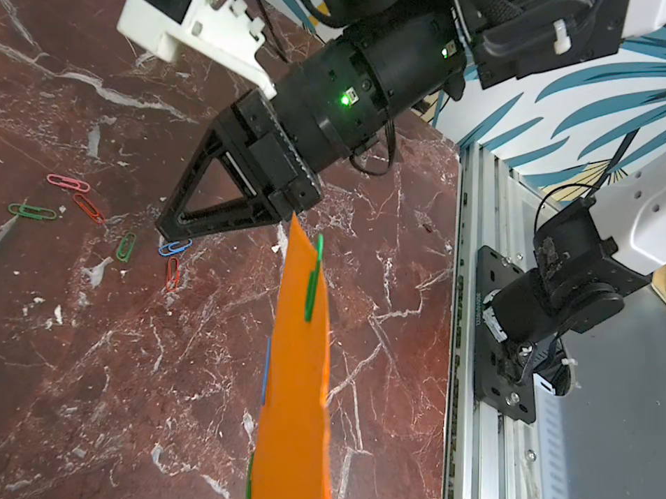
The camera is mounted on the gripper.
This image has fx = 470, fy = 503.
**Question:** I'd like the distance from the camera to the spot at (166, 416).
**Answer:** Around 28.7 cm.

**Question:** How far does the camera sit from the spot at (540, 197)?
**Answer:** Around 75.8 cm.

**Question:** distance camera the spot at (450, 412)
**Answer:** Around 42.0 cm.

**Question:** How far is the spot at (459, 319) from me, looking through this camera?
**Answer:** Around 49.8 cm.

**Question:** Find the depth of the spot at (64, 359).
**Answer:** Around 27.3 cm.

